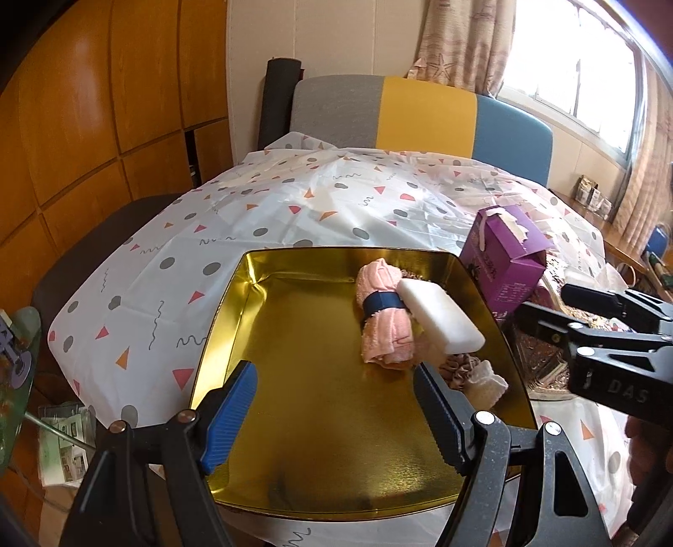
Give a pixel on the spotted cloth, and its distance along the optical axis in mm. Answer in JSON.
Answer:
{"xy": [253, 211], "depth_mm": 477}

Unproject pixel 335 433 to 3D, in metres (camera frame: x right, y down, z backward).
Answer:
(0.001, 0.120, -0.201)

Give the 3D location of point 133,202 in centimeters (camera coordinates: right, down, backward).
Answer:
(-69.0, -31.6, -64.6)

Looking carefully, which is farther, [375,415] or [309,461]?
[375,415]

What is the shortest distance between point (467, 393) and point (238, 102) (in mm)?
1624

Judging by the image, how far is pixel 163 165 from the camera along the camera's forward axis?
2.766ft

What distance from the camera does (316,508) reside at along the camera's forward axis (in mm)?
150

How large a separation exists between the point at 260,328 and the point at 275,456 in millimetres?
145

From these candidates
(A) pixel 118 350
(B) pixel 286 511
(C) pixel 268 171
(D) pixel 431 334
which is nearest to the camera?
(B) pixel 286 511

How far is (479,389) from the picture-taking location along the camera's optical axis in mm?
185

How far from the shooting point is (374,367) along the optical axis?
0.251 meters

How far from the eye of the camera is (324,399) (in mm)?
224

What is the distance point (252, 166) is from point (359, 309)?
2.429ft

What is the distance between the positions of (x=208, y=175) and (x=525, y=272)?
55.54 inches

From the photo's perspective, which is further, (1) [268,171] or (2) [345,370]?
(1) [268,171]

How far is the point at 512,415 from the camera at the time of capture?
0.571ft

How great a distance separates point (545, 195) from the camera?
61.9cm

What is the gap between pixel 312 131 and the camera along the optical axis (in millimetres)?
914
